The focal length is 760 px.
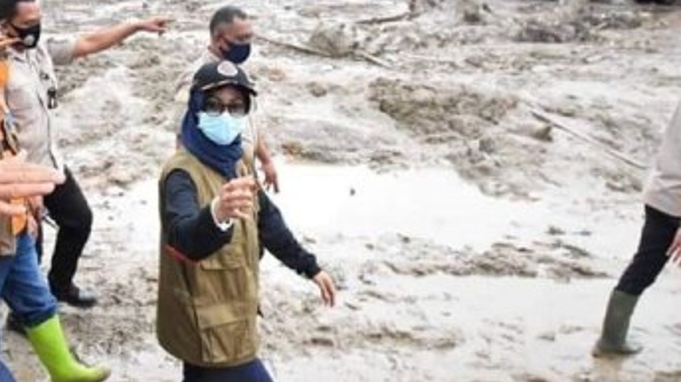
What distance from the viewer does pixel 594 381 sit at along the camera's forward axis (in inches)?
170

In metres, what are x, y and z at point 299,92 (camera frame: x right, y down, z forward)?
(-0.56, -1.32, 10.22)

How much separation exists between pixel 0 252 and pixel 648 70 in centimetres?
1216

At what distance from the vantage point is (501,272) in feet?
18.6

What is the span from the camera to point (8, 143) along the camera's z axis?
281 cm

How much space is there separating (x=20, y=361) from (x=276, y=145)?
4.62m

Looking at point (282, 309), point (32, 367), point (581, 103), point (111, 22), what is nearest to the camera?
point (32, 367)

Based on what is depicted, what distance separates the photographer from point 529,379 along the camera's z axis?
4261 mm

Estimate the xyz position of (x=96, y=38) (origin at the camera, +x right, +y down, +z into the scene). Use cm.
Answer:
(-144, -90, 436)

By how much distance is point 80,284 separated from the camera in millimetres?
4792

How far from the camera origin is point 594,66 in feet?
43.5

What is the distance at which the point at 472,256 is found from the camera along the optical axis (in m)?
5.89

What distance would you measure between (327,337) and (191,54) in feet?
29.4

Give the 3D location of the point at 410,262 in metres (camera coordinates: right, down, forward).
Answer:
(0.50, 0.53, 5.71)

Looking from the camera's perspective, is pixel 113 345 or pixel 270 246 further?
pixel 113 345

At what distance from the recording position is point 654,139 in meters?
9.25

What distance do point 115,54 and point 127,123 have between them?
12.8ft

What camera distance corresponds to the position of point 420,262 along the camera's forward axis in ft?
18.8

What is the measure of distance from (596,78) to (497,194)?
5779mm

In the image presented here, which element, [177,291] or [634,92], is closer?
[177,291]

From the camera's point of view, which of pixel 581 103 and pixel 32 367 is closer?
pixel 32 367

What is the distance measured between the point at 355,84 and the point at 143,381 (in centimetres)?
722

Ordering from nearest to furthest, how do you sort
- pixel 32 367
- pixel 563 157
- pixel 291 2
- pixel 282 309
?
pixel 32 367 → pixel 282 309 → pixel 563 157 → pixel 291 2
